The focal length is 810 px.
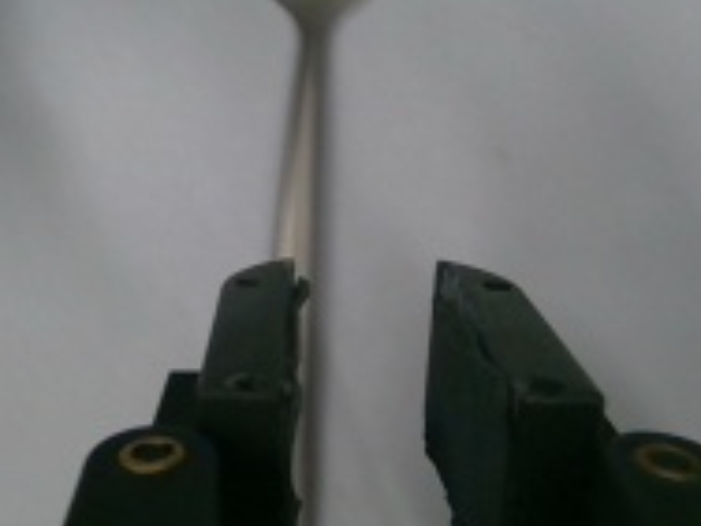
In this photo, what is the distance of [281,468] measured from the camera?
0.072 meters

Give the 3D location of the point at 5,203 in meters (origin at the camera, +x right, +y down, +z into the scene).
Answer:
(-0.069, -0.012, 0.157)

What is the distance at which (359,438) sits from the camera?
0.146m

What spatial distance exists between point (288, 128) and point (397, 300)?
0.131ft

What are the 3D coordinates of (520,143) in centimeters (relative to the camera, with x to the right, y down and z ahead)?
(3.2, -2.3, 15.8)

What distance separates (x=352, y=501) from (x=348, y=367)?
2.4 cm

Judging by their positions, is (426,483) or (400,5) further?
(400,5)

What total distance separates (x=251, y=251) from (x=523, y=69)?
64mm

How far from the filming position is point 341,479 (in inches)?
5.69

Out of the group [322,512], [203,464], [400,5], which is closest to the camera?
[203,464]

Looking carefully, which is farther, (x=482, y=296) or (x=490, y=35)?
(x=490, y=35)

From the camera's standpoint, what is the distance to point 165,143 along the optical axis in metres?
0.159

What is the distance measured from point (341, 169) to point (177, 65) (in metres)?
0.041

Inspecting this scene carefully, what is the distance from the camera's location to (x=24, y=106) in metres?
0.162

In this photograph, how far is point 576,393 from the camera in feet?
0.239

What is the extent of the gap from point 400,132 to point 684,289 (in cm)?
5.9

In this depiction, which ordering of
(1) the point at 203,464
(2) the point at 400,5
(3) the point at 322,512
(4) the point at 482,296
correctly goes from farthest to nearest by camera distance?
(2) the point at 400,5 → (3) the point at 322,512 → (4) the point at 482,296 → (1) the point at 203,464

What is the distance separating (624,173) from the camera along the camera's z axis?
0.156 m

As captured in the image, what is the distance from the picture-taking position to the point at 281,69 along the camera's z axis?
16.2 cm

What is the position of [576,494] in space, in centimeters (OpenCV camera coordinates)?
(2.0, 2.1, 7.4)

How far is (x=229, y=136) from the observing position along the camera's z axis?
0.160 meters

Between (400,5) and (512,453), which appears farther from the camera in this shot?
(400,5)
